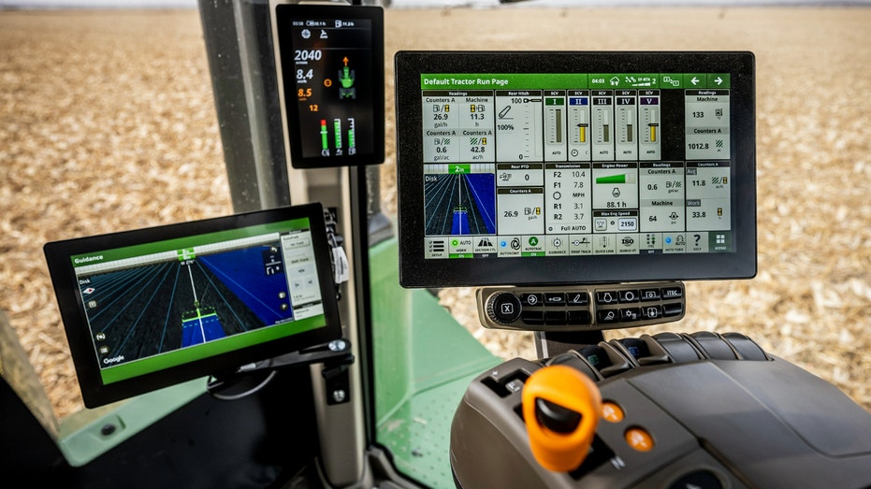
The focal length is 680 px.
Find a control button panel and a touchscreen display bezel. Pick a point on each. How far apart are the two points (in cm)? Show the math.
Control button panel: pixel (580, 306), depth ≈ 63.8 cm
Touchscreen display bezel: pixel (572, 265), depth ≈ 64.6 cm
Offset across the image ≈ 3.9 cm
Depth offset = 64.6 − 63.8 = 0.8 cm
Distance = √(offset across the image² + depth offset²) = √(3.9² + 0.8²) = 4.0 cm
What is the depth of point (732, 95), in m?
0.633
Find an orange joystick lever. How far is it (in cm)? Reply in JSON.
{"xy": [560, 416], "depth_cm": 42.3}
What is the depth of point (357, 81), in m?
0.783
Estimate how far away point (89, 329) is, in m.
0.675
